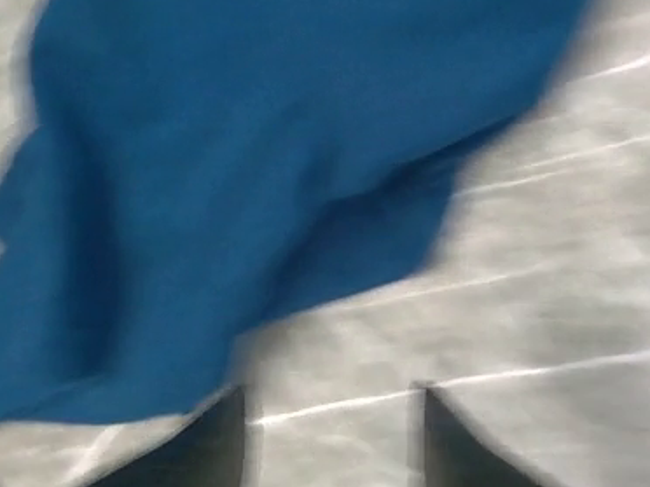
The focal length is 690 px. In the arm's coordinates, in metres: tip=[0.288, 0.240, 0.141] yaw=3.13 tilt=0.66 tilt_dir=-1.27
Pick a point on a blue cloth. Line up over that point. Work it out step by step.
Blue cloth: at (269, 79)
Going straight down, the gripper lands at: (420, 281)
Error right in the image: about -0.060 m
Error up in the image: about 0.076 m
Image right, in the arm's axes = (cos(yaw), sin(yaw)) = (cos(3.13), sin(3.13)) = (-1.000, 0.012)
Image up, in the arm's axes = (-sin(yaw), cos(yaw)) = (-0.012, -1.000)
Move = error right * image right + error up * image up = -0.060 * (-1.000, 0.012) + 0.076 * (-0.012, -1.000) = (0.059, -0.077) m
New position = tip + move = (0.288, 0.240) + (0.059, -0.077) = (0.347, 0.163) m
Distance to move = sqrt(0.059^2 + (-0.077)^2) = 0.097 m
Lined up to begin with (within 0.02 m)? 0.097 >= 0.02, so no
